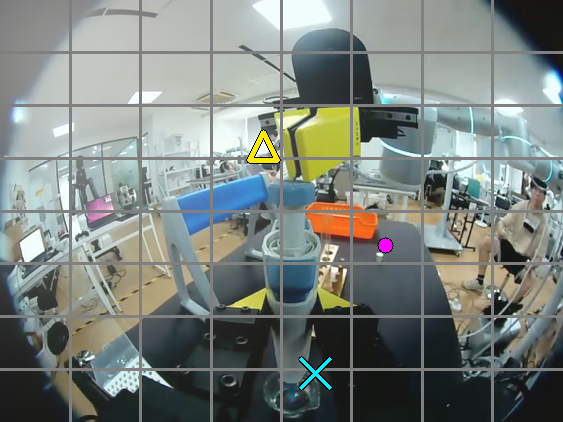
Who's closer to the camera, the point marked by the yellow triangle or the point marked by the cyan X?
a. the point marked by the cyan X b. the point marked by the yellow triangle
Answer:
a. the point marked by the cyan X
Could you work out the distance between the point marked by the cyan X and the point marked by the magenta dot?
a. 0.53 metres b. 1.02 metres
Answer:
a. 0.53 metres
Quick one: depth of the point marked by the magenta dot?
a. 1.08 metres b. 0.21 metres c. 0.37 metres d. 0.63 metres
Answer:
d. 0.63 metres
